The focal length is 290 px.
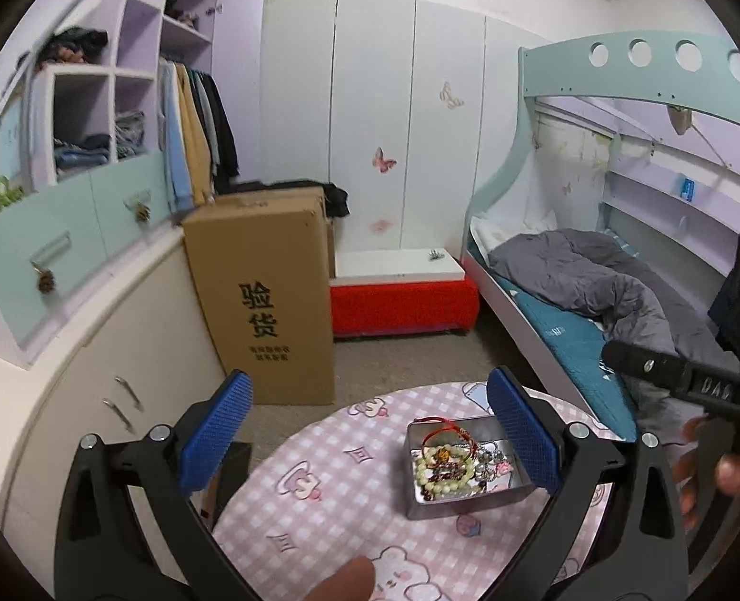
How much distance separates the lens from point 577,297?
99.2cm

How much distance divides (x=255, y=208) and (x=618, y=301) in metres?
1.332

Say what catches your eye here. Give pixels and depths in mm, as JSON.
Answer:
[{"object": "bunk bed", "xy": [581, 299], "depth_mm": 982}]

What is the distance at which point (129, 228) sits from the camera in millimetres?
607

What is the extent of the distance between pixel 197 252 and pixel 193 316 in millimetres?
220

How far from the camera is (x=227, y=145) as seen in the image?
3.443ft

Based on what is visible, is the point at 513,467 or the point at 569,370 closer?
the point at 513,467

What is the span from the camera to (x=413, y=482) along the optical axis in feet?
0.753

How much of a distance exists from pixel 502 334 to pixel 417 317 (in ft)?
1.858

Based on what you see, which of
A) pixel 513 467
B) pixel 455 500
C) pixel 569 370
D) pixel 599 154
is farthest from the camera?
pixel 599 154

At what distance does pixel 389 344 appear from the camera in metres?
1.538

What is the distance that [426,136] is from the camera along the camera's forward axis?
4.292ft

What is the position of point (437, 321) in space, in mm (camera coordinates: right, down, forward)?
(349, 111, 1487)

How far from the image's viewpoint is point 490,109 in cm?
123.1

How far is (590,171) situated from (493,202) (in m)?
0.840

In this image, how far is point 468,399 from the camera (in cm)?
38.4

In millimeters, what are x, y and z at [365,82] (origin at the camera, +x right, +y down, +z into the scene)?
(-22, -1044, 1131)

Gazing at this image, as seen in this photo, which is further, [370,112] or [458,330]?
[458,330]
